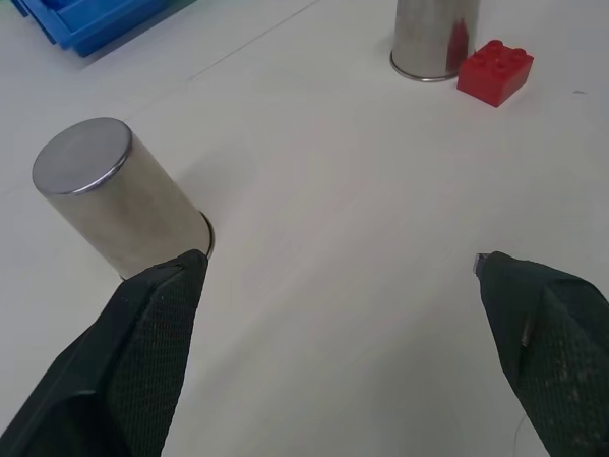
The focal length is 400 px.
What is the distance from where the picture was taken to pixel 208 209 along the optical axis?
249mm

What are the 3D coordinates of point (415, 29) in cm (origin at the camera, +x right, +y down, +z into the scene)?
(7.0, -12.6, 25.1)

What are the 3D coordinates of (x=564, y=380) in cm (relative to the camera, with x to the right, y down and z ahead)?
(4.3, 2.5, 6.6)

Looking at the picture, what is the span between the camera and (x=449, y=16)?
0.787ft

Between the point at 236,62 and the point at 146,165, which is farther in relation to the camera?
the point at 236,62

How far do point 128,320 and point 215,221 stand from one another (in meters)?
0.18

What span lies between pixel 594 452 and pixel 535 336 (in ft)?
0.06

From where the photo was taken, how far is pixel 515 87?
250 millimetres

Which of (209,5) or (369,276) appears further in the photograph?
(209,5)

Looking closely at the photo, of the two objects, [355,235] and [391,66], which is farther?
[391,66]

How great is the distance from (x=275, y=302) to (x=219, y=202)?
80 mm

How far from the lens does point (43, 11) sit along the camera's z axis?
332 millimetres

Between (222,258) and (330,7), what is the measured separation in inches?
9.87

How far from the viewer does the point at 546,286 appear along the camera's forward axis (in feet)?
0.24

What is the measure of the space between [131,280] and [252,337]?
12.5cm

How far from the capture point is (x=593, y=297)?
69 millimetres

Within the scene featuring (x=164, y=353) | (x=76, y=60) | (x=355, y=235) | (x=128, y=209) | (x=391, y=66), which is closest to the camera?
(x=164, y=353)

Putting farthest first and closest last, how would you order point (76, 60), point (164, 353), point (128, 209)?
point (76, 60) > point (128, 209) > point (164, 353)

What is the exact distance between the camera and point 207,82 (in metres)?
0.32

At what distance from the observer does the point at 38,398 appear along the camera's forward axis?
5.7cm

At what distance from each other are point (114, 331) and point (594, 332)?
76mm

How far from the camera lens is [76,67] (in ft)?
1.22

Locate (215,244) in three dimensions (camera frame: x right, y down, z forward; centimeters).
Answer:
(-5.2, 1.0, 23.4)
